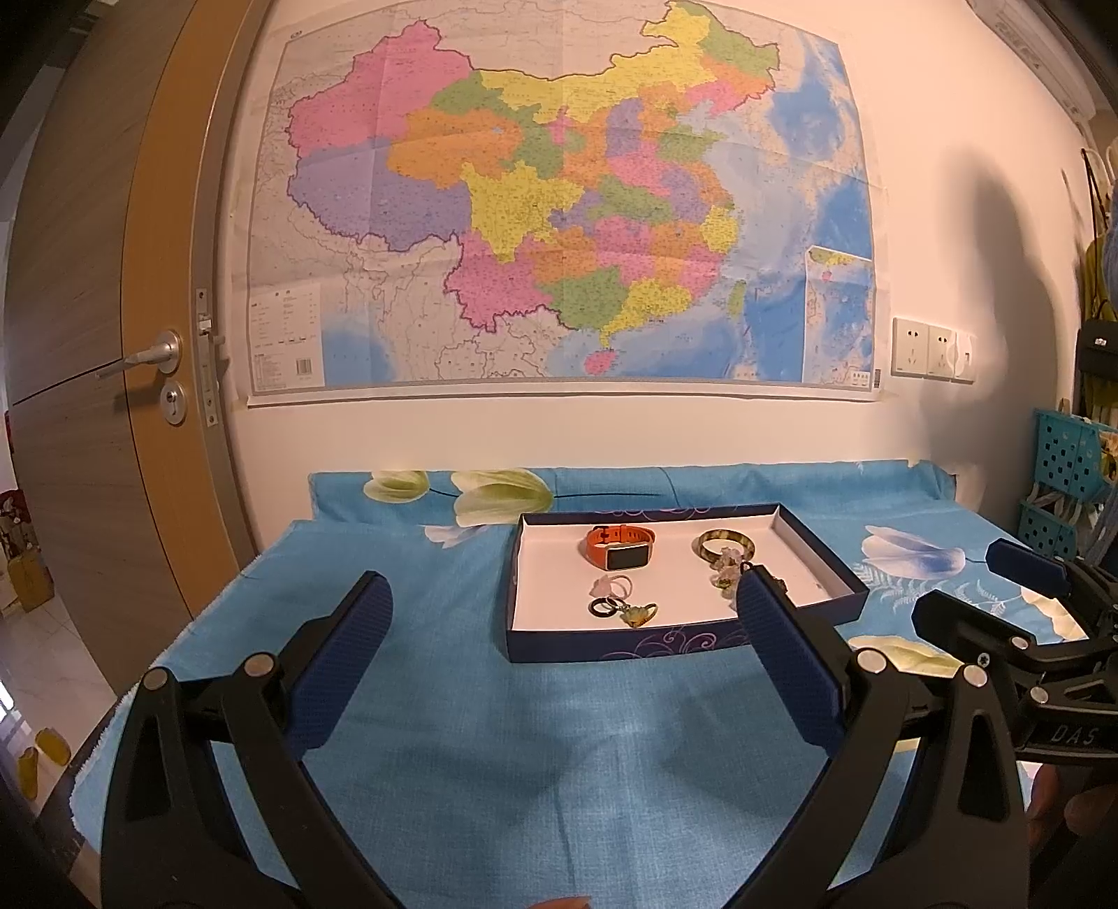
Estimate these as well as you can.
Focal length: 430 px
<question>width check, the orange watch vs 10 centimetres: is it wider
(Y/N)</question>
<answer>N</answer>
<question>How far does the large map lie from the point of view of this shot? Give it in centimeters. No need to be exact. Write numbers in words.</question>
<answer>forty-four centimetres</answer>
